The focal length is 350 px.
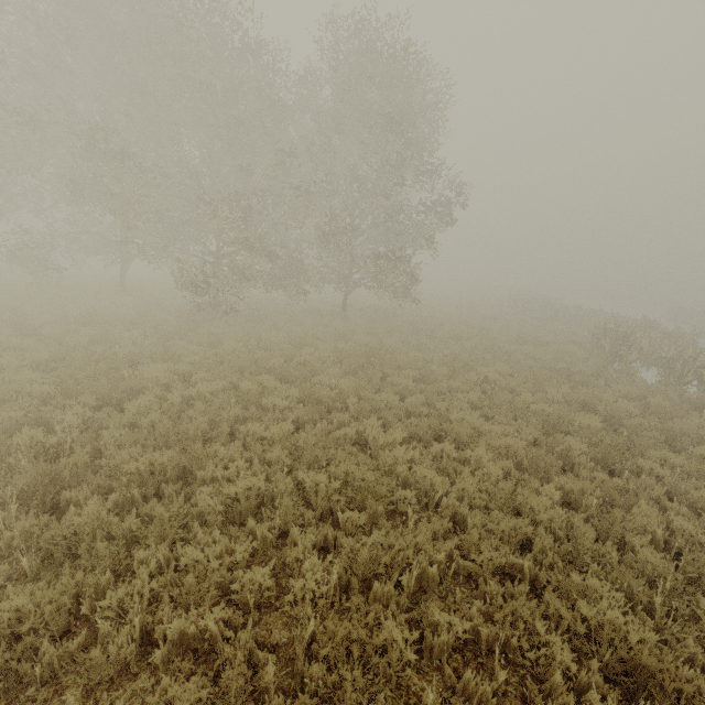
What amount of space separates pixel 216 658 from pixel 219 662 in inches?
11.4

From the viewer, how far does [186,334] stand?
13.1m

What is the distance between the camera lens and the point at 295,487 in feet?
19.3

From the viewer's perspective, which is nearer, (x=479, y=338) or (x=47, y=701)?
(x=47, y=701)

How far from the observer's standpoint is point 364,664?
3504mm

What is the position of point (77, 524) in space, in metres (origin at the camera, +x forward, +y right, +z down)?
(4.53, -3.53, 2.21)

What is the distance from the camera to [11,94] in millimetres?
17094

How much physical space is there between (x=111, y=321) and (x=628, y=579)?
16696 millimetres

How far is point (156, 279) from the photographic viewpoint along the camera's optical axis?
95.5 ft

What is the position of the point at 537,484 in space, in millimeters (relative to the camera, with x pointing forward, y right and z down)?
(6168, 3229, 2303)

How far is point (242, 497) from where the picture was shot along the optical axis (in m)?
5.09

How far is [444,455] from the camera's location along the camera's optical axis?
6.73 meters

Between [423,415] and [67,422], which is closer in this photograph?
[67,422]

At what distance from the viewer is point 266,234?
17625mm

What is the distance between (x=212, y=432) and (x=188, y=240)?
16.1 metres

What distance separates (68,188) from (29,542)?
725 inches

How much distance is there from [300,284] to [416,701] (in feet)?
63.0

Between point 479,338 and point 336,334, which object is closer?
point 336,334

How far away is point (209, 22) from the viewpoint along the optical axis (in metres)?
14.0

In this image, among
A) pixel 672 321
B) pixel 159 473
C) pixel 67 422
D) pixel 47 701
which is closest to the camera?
pixel 47 701

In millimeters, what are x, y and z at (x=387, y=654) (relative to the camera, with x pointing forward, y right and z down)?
(3410, 336, 2925)

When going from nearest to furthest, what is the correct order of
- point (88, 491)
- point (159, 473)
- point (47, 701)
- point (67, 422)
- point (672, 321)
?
point (47, 701)
point (88, 491)
point (159, 473)
point (67, 422)
point (672, 321)
